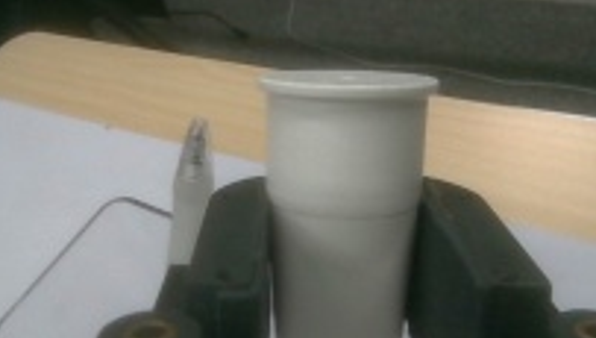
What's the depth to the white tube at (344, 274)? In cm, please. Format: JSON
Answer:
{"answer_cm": 8.1}
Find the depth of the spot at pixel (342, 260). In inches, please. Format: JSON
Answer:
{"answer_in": 3.2}
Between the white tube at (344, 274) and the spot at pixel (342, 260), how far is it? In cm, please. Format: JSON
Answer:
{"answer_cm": 0.2}
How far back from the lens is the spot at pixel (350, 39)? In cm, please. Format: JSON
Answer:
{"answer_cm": 156.8}
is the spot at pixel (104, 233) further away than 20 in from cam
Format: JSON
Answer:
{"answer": false}
